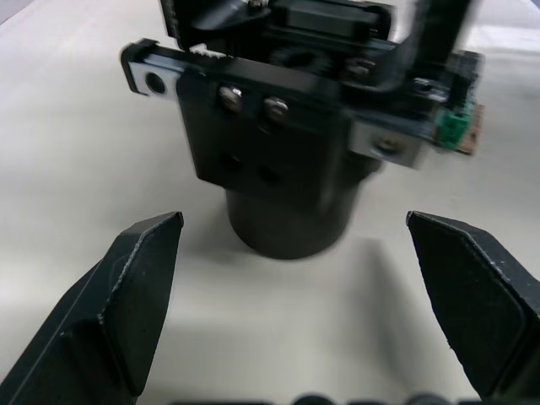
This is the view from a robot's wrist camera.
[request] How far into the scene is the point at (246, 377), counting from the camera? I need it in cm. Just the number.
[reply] 8.6
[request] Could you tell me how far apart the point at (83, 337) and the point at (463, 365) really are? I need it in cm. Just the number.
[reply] 7.8
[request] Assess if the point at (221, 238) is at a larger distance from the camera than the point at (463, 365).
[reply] Yes.
